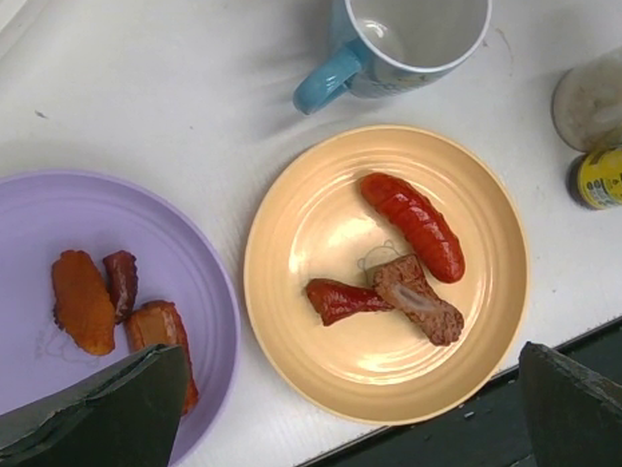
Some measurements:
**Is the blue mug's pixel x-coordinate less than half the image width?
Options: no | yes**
no

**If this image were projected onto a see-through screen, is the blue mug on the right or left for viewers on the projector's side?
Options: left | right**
right

